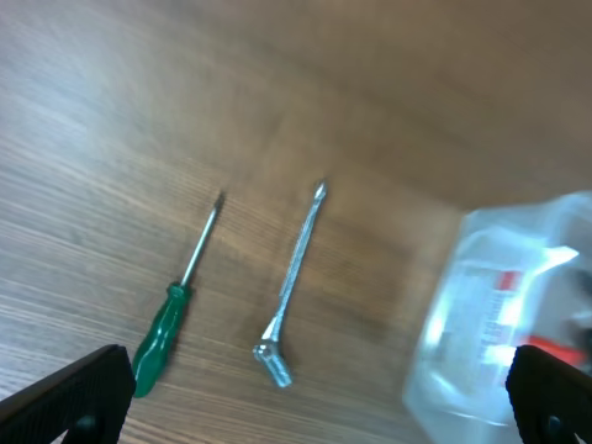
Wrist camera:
[request] sideways + vertical offset from gripper axis to the screwdriver at pixel x=148, y=364
(Unit: meters) Answer in a sentence.
[reply] I'd say 0.109 meters left and 0.117 meters down.
[request] From the tips of the fingers, how far forward along the approach axis is the screwdriver at pixel x=148, y=364 (meters)? Tell me briefly.
[reply] Around 0.114 meters forward.
[request] Is the container at pixel x=511, y=297 left or right of the gripper, and by how much (meters)? Tell me briefly.
[reply] Around 0.105 meters right.
[request] How much approach distance remains between the fingertips and the wrench at pixel x=267, y=352 (meters)? Tell me briefly.
[reply] 0.133 meters in the pointing direction.
